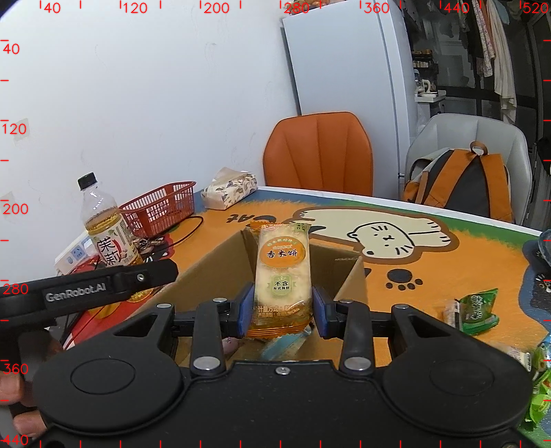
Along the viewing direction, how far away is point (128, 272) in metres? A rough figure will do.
0.13
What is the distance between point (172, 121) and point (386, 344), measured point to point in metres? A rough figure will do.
0.86
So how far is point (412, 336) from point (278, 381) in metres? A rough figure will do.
0.04
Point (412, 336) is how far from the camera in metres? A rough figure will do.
0.07
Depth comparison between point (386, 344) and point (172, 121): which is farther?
point (172, 121)
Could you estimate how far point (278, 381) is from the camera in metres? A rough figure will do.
0.05
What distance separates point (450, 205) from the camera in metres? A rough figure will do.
0.61
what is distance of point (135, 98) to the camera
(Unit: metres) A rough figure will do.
0.64
